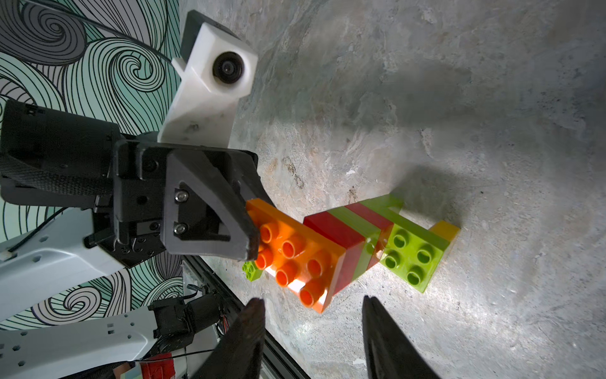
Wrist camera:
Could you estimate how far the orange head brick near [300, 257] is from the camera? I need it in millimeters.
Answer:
The range from the camera to the orange head brick near [300, 257] is 101 mm.
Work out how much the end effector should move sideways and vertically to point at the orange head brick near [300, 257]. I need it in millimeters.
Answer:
Getting the TCP in line with the orange head brick near [300, 257] takes 5 mm to the left and 15 mm up.
